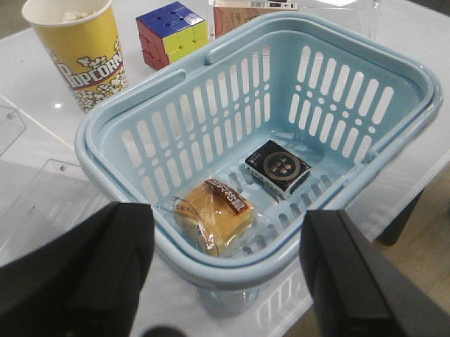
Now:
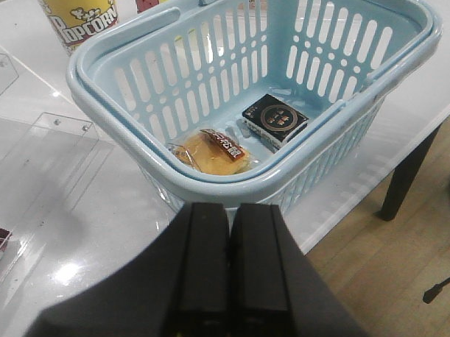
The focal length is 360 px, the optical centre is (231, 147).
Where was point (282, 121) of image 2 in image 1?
[285, 170]
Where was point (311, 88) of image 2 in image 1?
[313, 134]
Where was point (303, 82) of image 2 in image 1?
[305, 128]
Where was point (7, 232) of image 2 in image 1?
hidden
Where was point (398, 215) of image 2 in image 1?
[400, 240]
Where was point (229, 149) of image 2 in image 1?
[233, 201]
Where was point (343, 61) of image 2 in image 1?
[345, 113]
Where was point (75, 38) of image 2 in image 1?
[81, 83]
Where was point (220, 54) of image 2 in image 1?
[224, 106]
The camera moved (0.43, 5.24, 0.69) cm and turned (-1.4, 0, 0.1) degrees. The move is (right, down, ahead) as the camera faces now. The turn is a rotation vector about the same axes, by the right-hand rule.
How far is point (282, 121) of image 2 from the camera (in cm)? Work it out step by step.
Match in image 1: (285, 170)
Lens distortion: small
With the camera's turn undone = (285, 170) rotated by (1.4, 0, -0.1) degrees = (285, 161)
Shift in y = 161 − 121 = 40 px
Pixels from centre = 161 − 147 = 14 px
Depth = (focal length × move down − pixels from centre × move ahead) / shift = (360 × 5.24 − 14 × 0.69) / 40 = (1886.4 − 9.66) / 40 = 1876.74 / 40 = 46.9 cm
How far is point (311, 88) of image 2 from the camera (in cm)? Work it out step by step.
Match in image 1: (313, 134)
Lens distortion: small
With the camera's turn undone = (313, 134) rotated by (1.4, 0, -0.1) degrees = (313, 125)
Shift in y = 125 − 88 = 37 px
Pixels from centre = 125 − 147 = -22 px
Depth = (focal length × move down − pixels from centre × move ahead) / shift = (360 × 5.24 − (-22) × 0.69) / 37 = (1886.4 − (-15.18)) / 37 = 1901.58 / 37 = 51.4 cm
